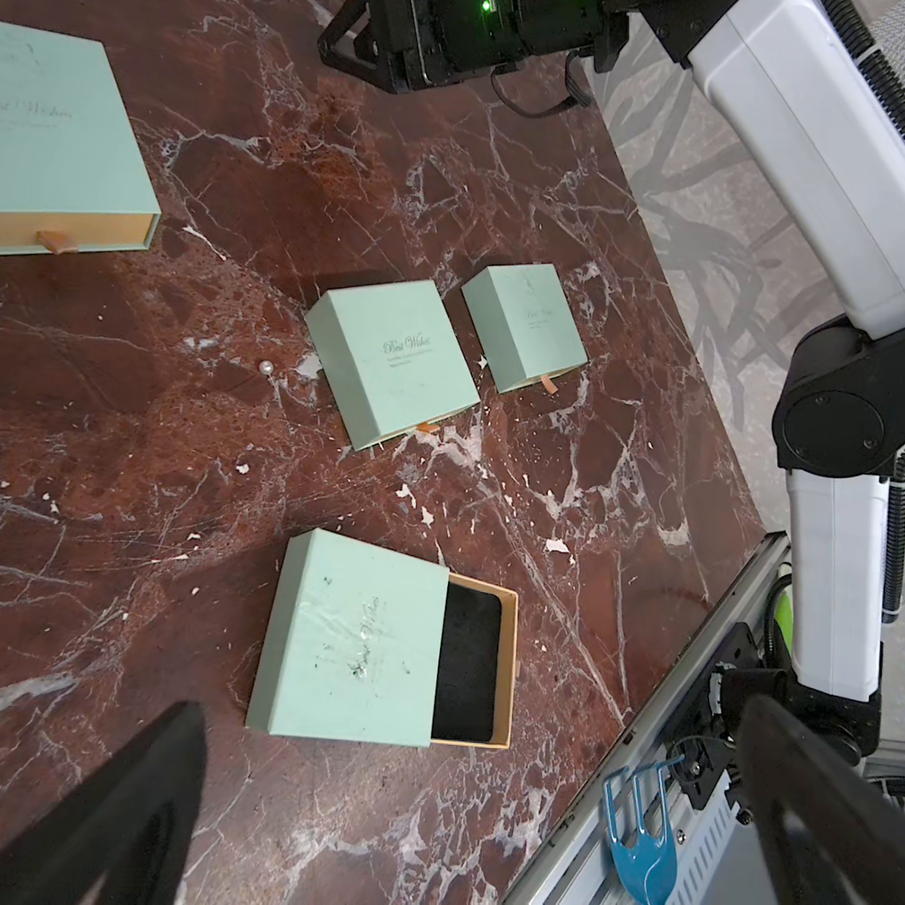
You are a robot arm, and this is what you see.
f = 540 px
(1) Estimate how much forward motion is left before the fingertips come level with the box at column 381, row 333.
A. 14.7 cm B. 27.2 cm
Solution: B. 27.2 cm
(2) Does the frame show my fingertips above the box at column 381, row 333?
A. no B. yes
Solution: A. no
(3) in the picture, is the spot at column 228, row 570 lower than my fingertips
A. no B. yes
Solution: A. no
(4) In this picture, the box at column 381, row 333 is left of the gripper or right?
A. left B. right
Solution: A. left
